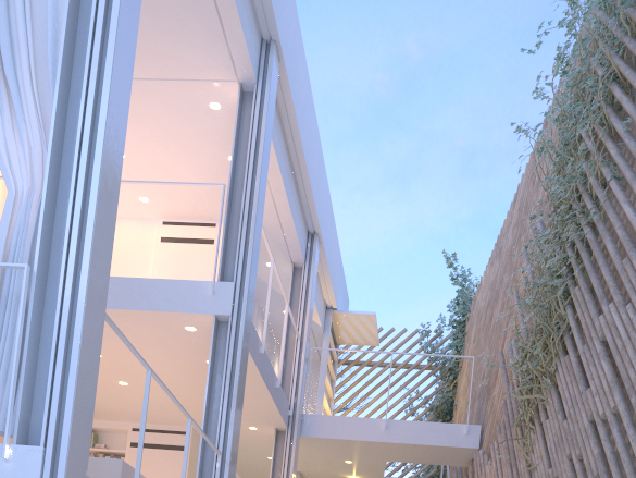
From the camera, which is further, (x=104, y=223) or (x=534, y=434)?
(x=534, y=434)

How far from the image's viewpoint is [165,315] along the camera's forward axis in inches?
184

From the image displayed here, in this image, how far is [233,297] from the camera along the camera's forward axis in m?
4.63

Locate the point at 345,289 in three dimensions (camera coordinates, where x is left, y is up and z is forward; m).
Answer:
(-0.24, -0.42, 8.42)

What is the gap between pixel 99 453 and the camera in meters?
6.45

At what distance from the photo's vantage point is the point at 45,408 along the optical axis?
248cm

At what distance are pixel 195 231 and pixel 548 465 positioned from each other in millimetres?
3202

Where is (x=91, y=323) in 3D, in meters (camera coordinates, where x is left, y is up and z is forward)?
(0.63, -0.22, 2.65)

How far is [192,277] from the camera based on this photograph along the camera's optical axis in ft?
20.4

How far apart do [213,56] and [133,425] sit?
8.67 ft

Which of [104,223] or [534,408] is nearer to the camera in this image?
[104,223]

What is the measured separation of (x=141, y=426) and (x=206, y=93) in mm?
2416

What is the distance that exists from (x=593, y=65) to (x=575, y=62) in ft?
3.62

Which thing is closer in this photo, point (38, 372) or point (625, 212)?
point (38, 372)

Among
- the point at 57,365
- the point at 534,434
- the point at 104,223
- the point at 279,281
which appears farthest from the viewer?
the point at 279,281

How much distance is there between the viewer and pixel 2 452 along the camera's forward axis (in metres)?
2.41

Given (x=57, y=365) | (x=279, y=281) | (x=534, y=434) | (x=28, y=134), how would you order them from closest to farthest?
(x=57, y=365), (x=28, y=134), (x=534, y=434), (x=279, y=281)

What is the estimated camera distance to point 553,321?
4141mm

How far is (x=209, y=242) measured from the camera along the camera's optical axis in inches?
248

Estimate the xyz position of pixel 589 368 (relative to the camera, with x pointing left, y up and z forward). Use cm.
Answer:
(-103, -45, 351)

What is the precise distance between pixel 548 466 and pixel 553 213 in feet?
4.12

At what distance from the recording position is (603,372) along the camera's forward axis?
330 cm

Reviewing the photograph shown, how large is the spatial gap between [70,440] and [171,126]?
3264mm
